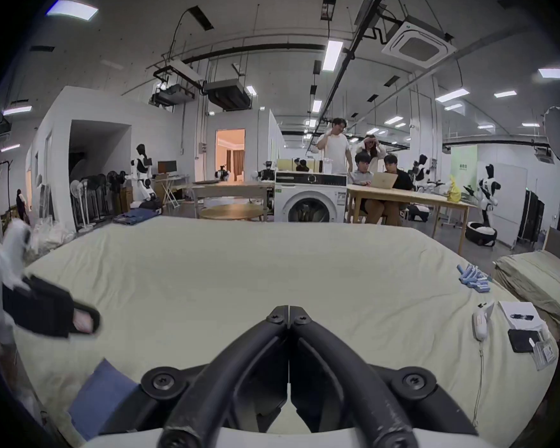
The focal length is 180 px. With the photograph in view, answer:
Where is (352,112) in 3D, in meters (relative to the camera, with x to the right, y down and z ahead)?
(3.610, -5.746, 7.647)

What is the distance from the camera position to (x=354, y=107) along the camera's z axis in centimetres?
753.8

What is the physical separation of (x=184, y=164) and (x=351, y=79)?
748.0 cm

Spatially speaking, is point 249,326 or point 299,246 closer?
point 249,326

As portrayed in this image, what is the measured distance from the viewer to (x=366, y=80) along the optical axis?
5552mm

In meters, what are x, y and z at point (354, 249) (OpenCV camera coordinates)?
(0.285, 0.098, 0.652)

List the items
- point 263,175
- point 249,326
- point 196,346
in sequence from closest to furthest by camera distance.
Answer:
point 196,346 → point 249,326 → point 263,175

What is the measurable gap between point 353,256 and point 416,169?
165.23 inches

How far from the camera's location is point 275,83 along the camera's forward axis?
658.5 centimetres

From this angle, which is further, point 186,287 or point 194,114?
point 194,114

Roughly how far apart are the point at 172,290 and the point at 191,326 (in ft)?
0.463

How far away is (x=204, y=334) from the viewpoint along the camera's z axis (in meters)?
0.268

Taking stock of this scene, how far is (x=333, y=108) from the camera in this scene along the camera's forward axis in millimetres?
7740

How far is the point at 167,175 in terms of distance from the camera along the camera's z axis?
445.8 centimetres

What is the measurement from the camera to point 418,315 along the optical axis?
0.954 ft

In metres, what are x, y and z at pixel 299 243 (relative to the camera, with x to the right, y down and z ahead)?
(0.077, 0.078, 0.709)

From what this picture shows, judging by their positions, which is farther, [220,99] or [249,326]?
[220,99]

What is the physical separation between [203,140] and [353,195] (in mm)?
6105

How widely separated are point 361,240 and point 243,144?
6380 mm

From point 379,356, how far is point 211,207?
2.103 metres

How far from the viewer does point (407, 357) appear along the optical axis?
199mm

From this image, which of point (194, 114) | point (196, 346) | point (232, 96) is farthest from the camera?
point (194, 114)

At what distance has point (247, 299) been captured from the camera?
376 mm
